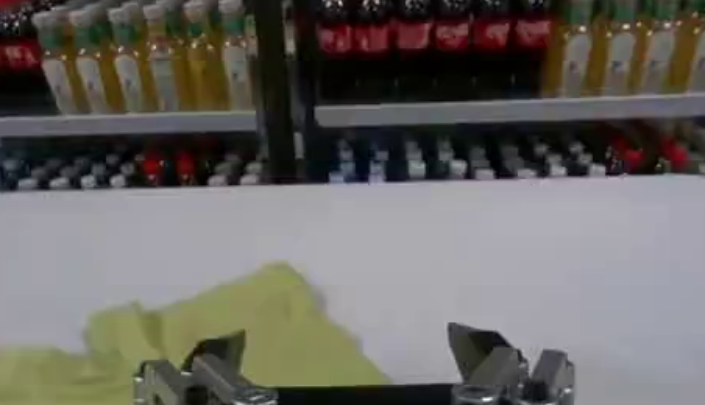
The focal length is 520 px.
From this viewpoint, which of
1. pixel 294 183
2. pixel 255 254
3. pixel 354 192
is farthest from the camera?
pixel 294 183

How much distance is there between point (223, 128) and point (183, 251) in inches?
25.20

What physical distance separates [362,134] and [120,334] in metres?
0.96

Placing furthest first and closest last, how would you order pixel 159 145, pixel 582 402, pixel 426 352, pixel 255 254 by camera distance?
1. pixel 159 145
2. pixel 255 254
3. pixel 426 352
4. pixel 582 402

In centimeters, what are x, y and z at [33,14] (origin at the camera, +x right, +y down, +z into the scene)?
(-62.5, -36.7, 100.6)

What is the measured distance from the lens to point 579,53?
0.96m

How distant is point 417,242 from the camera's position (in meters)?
0.43

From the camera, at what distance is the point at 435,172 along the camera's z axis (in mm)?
1132

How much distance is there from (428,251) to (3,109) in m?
1.03

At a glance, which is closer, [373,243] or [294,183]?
[373,243]

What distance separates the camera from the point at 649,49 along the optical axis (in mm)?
951

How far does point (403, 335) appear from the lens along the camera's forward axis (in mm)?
327

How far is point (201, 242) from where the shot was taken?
438 mm

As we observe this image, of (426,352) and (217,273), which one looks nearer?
(426,352)

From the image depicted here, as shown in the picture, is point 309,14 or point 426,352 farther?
point 309,14

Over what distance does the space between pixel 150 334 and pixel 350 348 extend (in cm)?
13.2

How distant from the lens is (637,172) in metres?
1.05

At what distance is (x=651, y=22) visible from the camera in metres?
0.94

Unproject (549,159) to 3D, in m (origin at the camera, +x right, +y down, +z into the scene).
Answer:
(0.416, -0.089, 1.109)

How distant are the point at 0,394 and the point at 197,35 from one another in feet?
2.73

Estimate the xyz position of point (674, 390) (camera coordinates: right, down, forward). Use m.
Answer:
(0.176, 0.103, 0.280)

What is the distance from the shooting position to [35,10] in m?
1.01

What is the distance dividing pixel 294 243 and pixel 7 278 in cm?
23.0
